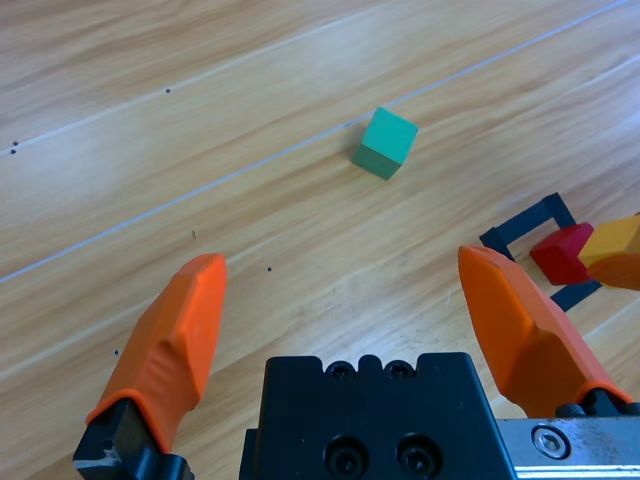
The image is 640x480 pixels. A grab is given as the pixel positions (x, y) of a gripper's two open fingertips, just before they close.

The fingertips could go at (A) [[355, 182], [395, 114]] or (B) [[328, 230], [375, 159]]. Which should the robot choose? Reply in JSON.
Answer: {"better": "A", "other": "finger_hits_object"}

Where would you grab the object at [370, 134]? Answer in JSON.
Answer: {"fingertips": [[349, 134], [409, 165]]}

